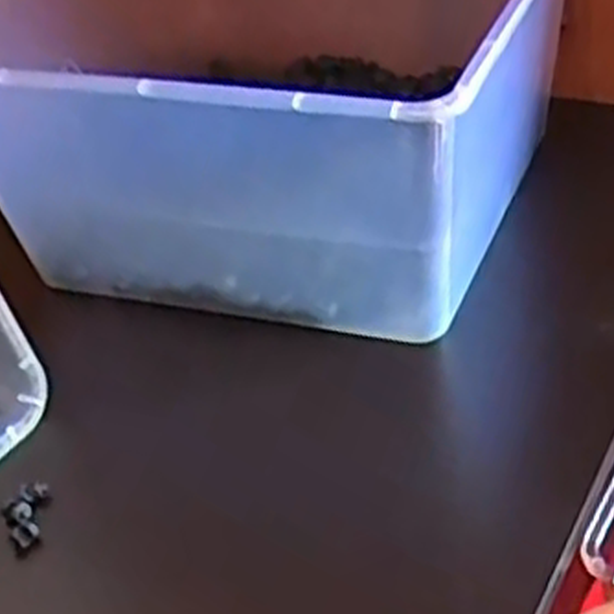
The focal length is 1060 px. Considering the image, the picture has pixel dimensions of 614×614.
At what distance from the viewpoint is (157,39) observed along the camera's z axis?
0.733 meters

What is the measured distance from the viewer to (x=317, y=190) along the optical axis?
0.492 meters

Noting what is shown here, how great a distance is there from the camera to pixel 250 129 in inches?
18.83

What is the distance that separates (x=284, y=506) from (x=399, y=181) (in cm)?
19.3

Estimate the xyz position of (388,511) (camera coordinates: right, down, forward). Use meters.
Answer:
(0.043, 0.108, 0.552)

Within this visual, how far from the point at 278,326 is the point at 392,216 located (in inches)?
4.41

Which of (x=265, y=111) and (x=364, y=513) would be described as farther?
(x=364, y=513)

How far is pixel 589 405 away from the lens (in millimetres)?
545

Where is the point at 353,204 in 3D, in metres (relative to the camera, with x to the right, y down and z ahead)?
(0.022, -0.047, 0.492)

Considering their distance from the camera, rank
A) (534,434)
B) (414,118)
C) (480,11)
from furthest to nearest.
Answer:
(480,11) > (534,434) > (414,118)

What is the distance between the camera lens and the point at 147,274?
0.593 m

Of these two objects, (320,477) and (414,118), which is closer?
(414,118)

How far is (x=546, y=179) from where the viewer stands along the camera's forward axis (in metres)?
0.728

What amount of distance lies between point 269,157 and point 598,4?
39.4cm

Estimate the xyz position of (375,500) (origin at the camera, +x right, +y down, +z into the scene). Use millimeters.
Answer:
(36, 103, 553)

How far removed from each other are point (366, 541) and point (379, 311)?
0.122 metres

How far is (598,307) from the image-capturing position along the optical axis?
681mm

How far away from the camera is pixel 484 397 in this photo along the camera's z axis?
563mm

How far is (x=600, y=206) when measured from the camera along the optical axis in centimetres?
73.2

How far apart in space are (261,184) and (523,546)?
22.5 centimetres

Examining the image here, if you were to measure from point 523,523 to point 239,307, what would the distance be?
19.3 centimetres

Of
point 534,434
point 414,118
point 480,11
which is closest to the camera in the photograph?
point 414,118

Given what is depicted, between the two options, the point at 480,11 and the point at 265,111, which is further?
the point at 480,11
